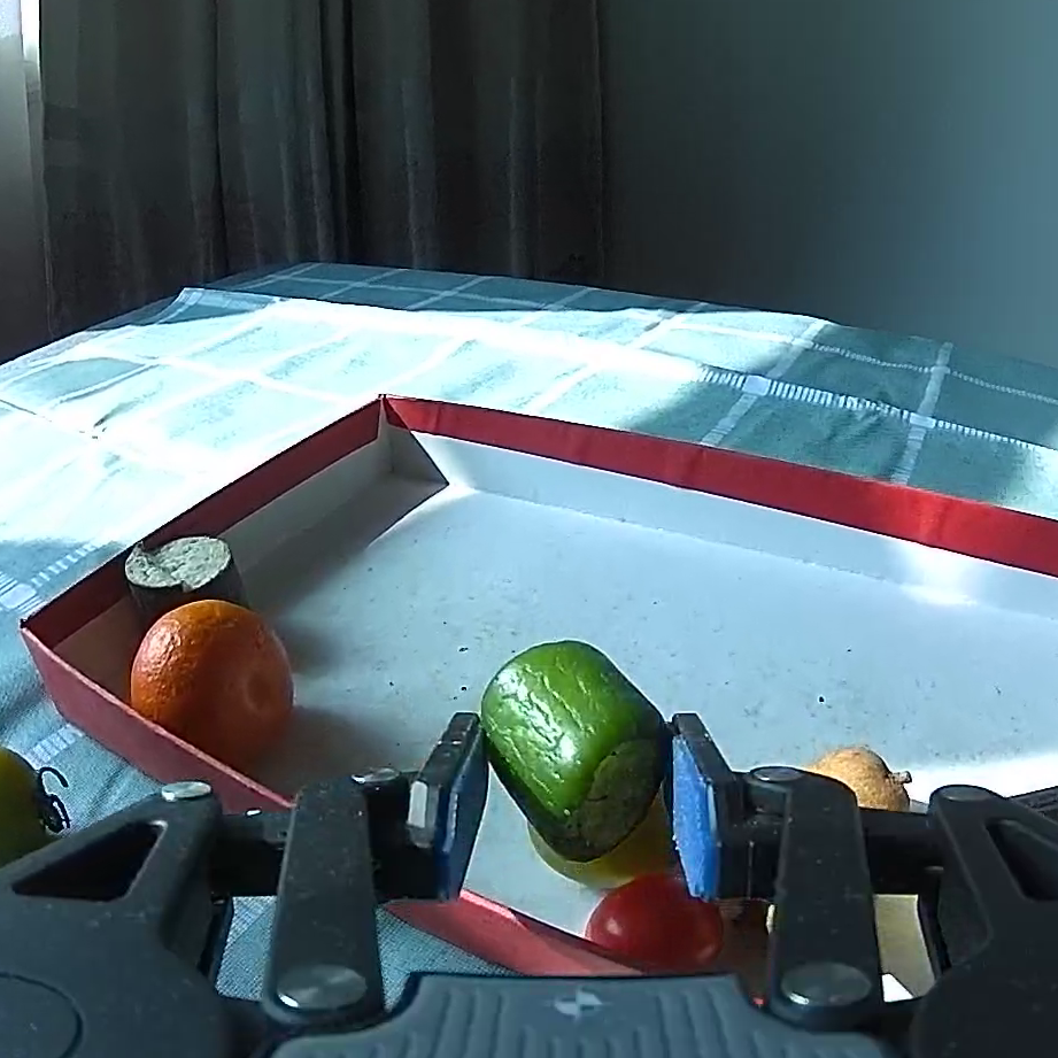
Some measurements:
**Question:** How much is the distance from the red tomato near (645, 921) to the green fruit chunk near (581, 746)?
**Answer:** 4.6 cm

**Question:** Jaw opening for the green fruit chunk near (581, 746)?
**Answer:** 2.6 cm

